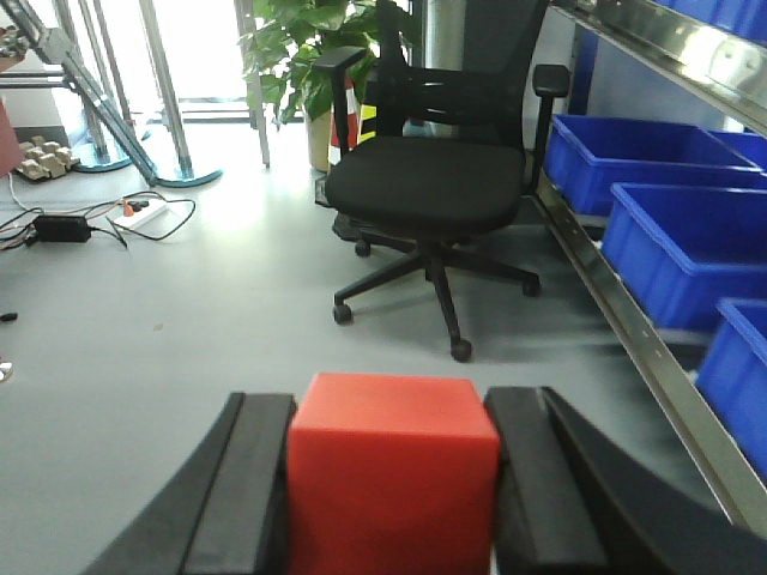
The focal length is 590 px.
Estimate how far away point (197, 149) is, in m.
2.821
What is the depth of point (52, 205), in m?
2.355
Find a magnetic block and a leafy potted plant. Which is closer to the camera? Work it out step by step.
Magnetic block: pixel (392, 454), depth ≈ 8.9 cm
Leafy potted plant: pixel (300, 29), depth ≈ 210.4 cm
Compare the depths: 8.9 < 210.4
Answer: magnetic block
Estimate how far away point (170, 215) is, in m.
2.275
